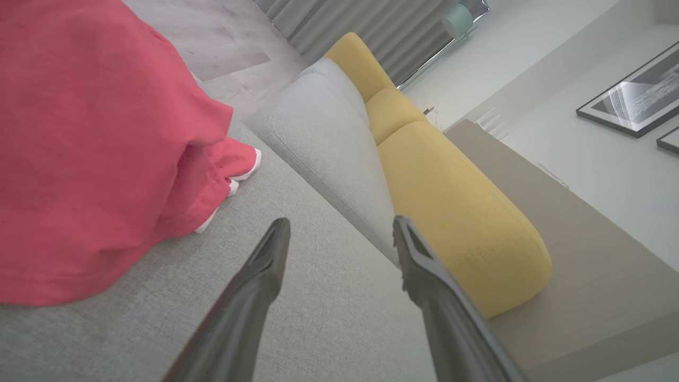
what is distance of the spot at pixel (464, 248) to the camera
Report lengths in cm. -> Approximately 71.8 centimetres.
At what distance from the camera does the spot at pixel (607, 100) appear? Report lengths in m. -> Approximately 1.370 metres.
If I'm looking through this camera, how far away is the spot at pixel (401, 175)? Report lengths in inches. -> Approximately 47.4 inches.
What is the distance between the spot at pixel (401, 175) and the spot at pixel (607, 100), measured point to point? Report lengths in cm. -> Approximately 130.0 centimetres.
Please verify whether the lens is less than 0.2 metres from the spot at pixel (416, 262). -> Yep.
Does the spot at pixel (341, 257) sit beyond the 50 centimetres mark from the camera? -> Nope.
